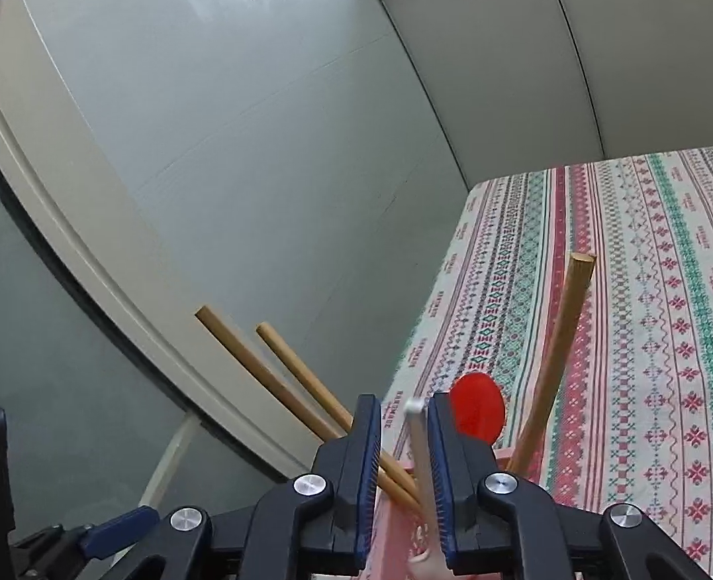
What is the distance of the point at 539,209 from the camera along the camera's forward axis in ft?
1.659

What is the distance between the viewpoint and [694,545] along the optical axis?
0.500ft

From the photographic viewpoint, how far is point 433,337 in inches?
16.90

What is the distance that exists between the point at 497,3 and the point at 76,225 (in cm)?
92.5

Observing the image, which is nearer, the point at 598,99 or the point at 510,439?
the point at 510,439

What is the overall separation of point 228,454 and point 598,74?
1007mm

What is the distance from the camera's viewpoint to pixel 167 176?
0.426 m

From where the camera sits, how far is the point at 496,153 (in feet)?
3.298

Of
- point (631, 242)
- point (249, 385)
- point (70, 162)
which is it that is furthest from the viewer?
point (631, 242)

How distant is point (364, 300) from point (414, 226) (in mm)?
250

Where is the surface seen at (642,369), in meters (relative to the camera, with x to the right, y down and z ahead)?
(0.232, 0.065, 0.270)

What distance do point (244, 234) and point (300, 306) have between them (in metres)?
0.136

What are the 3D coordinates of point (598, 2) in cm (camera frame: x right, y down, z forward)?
(49.8, -64.0, 60.7)

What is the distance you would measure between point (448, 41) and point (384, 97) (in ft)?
0.803

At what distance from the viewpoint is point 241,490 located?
32.6 centimetres

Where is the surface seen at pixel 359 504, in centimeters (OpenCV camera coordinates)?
(0.0, 4.2, 7.3)

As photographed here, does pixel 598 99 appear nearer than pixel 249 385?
No

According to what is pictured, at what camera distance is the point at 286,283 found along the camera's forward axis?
57.0 centimetres

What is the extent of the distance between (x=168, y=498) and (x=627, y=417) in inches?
14.15

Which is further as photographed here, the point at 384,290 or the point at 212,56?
the point at 384,290

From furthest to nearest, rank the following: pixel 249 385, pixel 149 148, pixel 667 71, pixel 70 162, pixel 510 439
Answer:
pixel 667 71
pixel 149 148
pixel 249 385
pixel 510 439
pixel 70 162

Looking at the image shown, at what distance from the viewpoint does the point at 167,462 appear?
0.912 ft

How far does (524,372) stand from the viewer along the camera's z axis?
0.333 m
